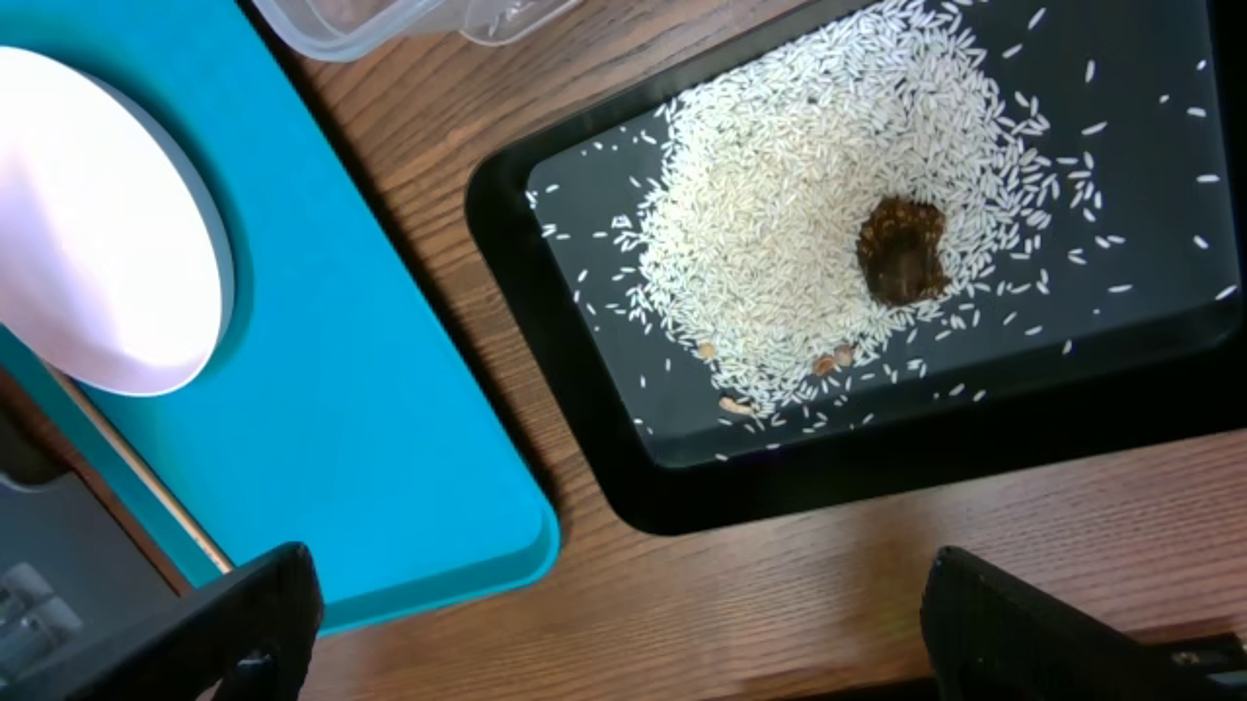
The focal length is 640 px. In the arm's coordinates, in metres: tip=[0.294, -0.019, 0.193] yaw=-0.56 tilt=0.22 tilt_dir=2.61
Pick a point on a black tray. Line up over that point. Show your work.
Black tray: at (1115, 398)
Spot straight below the gripper: (723, 239)
Error right in the picture ≈ 0.161 m
Error up in the picture ≈ -0.053 m
Picture right, in the arm's axes = (cos(yaw), sin(yaw)) = (cos(-0.56), sin(-0.56)) = (0.847, -0.531)
Picture up, in the arm's axes = (-sin(yaw), cos(yaw)) = (0.531, 0.847)
Move = error right × picture right + error up × picture up = 0.161 × (0.847, -0.531) + (-0.053) × (0.531, 0.847) = (0.108, -0.130) m
Goal = tip + move = (0.294, -0.019) + (0.108, -0.130) = (0.402, -0.149) m
Length of the move = √(0.108² + (-0.130)²) = 0.169 m
Lined up before moving (within 0.02 m)? 0.169 ≥ 0.02, so no
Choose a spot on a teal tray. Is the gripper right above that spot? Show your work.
Teal tray: at (332, 444)
Spot straight below the gripper: (723, 239)
Error right in the picture ≈ -0.225 m
Error up in the picture ≈ -0.141 m
Picture right, in the arm's axes = (cos(yaw), sin(yaw)) = (cos(-0.56), sin(-0.56)) = (0.847, -0.531)
Picture up, in the arm's axes = (-sin(yaw), cos(yaw)) = (0.531, 0.847)
Move = error right × picture right + error up × picture up = -0.225 × (0.847, -0.531) + (-0.141) × (0.531, 0.847) = (-0.265, 0.000) m
Goal = tip + move = (0.294, -0.019) + (-0.265, 0.000) = (0.029, -0.019) m
Length of the move = √((-0.265)² + 0.000²) = 0.265 m
Lined up (within 0.02 m)? 0.265 ≥ 0.02, so no
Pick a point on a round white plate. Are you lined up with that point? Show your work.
Round white plate: at (113, 246)
Spot straight below the gripper: (723, 239)
Error right in the picture ≈ -0.337 m
Error up in the picture ≈ -0.024 m
Picture right, in the arm's axes = (cos(yaw), sin(yaw)) = (cos(-0.56), sin(-0.56)) = (0.847, -0.531)
Picture up, in the arm's axes = (-sin(yaw), cos(yaw)) = (0.531, 0.847)
Move = error right × picture right + error up × picture up = -0.337 × (0.847, -0.531) + (-0.024) × (0.531, 0.847) = (-0.298, 0.159) m
Goal = tip + move = (0.294, -0.019) + (-0.298, 0.159) = (-0.004, 0.140) m
Length of the move = √((-0.298)² + 0.159²) = 0.338 m
Lined up (within 0.02 m)? 0.338 ≥ 0.02, so no
